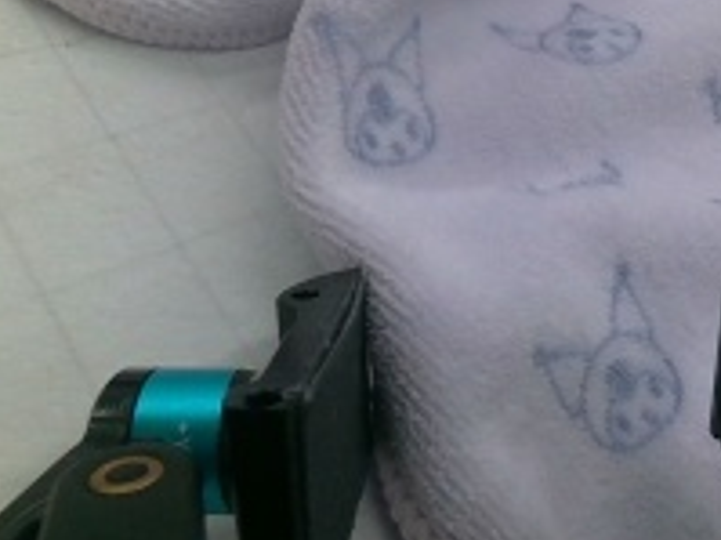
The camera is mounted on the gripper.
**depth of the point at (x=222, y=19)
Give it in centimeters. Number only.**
14.9

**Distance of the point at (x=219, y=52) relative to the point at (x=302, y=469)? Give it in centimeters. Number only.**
9.9

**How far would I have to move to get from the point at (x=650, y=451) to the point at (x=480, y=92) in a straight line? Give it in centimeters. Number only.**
6.5

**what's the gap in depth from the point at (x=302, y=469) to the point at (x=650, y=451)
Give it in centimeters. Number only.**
2.4

